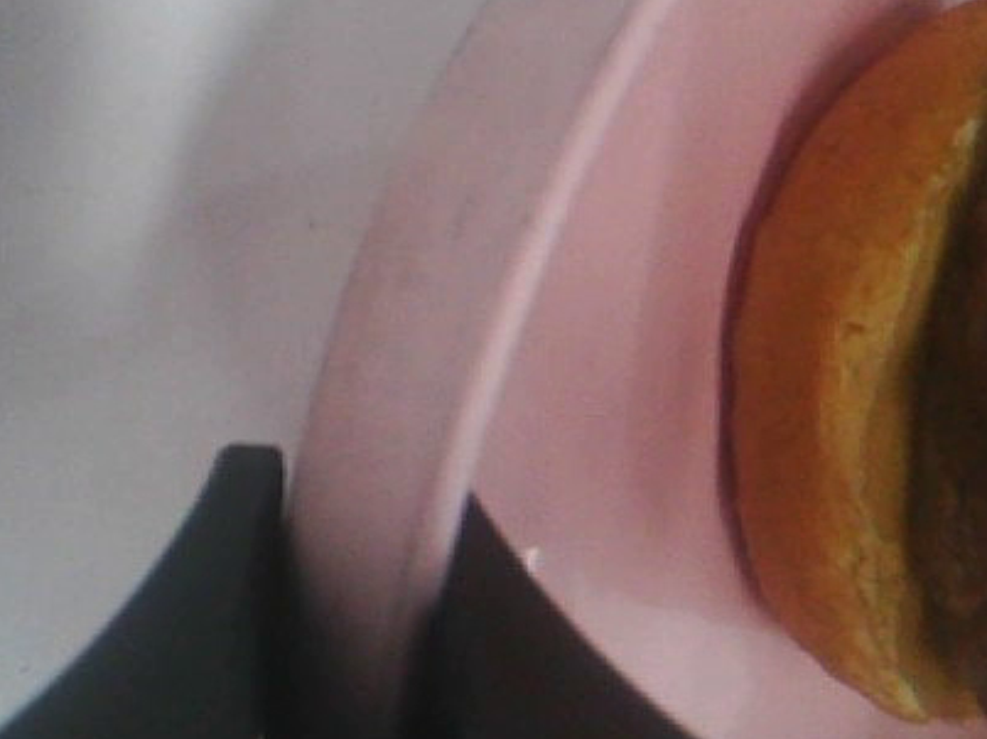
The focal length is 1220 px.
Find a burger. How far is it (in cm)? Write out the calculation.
Location: (919, 386)
Opposite edges: (910, 720), (926, 20)
Size in pixels = √((926 − 910)² + (720 − 20)²) = 700 px
Actual size ≈ 8.3 cm
Depth = focal length × actual size / size in pixels = 1220 × 8.3 / 700 = 14.5 cm
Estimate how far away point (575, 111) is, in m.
0.081
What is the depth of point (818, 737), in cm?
16.3
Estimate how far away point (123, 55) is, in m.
0.172
